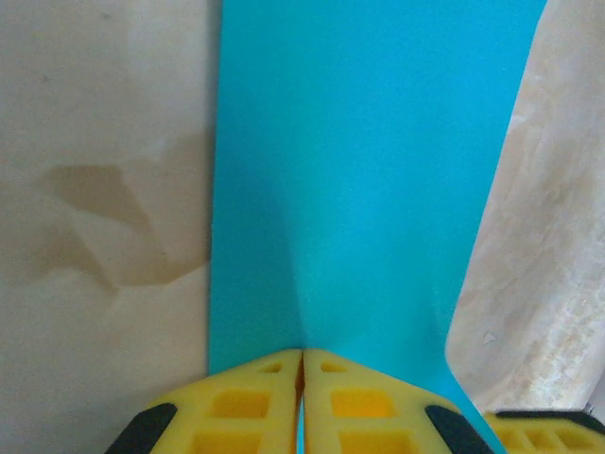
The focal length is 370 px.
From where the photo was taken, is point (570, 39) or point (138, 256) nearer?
point (138, 256)

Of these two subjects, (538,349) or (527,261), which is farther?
(538,349)

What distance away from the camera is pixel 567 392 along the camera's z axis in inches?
14.56

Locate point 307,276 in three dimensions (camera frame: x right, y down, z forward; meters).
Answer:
(0.003, 0.011, 0.085)

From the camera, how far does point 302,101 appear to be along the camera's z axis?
68mm

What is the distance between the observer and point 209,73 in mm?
56

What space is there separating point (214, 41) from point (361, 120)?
0.116 ft

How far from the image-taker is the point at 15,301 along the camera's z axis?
5.1cm

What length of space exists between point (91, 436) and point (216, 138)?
0.057 m

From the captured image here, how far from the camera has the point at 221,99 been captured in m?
0.058

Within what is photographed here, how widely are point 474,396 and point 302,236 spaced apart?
167mm

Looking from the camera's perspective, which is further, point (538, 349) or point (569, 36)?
point (538, 349)

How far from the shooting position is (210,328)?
0.073m

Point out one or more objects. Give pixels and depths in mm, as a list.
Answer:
- paper (368, 170): 85 mm

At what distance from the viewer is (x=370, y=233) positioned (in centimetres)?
9.3

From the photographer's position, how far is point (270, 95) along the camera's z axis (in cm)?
6.4

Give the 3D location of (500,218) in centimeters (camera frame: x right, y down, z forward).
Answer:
(7.4, -0.4, 13.4)

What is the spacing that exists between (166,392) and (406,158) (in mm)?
74
